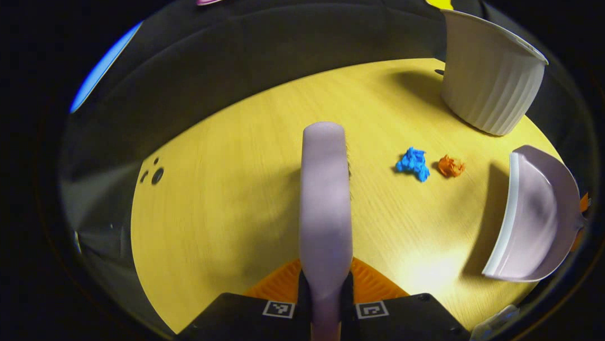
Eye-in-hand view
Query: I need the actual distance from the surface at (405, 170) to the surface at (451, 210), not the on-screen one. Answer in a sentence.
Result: That's roughly 9.6 centimeters.
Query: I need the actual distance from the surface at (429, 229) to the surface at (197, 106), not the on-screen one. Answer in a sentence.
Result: That's roughly 49.6 centimeters.
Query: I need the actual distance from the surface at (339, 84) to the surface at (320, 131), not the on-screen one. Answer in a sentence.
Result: That's roughly 28.2 centimeters.
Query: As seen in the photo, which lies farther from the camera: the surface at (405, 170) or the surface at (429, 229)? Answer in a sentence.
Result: It would be the surface at (405, 170).
